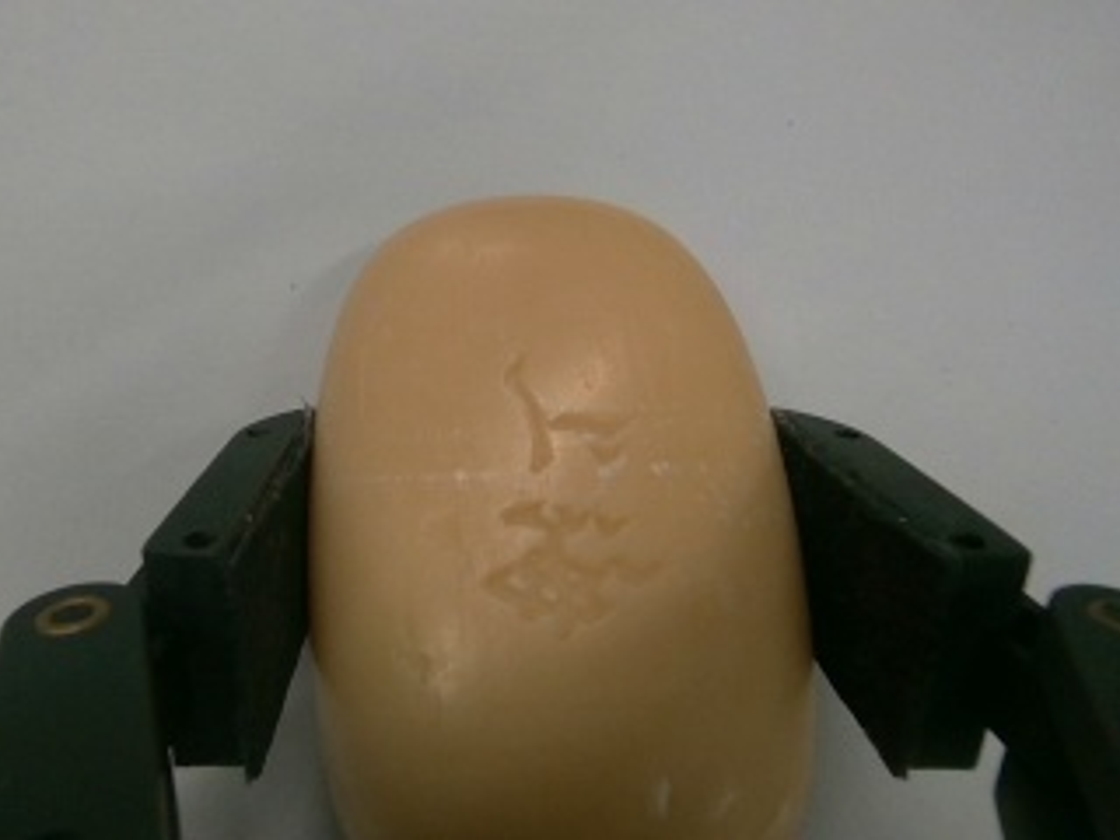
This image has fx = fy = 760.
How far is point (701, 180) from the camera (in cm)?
13.0
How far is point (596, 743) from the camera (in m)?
0.07
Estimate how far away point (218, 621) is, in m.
0.07
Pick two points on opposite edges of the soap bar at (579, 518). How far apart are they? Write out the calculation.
Physical size: about 5.1 cm
Opposite edges: (313, 518), (792, 518)
Apparent size = 792 - 313 = 479 px
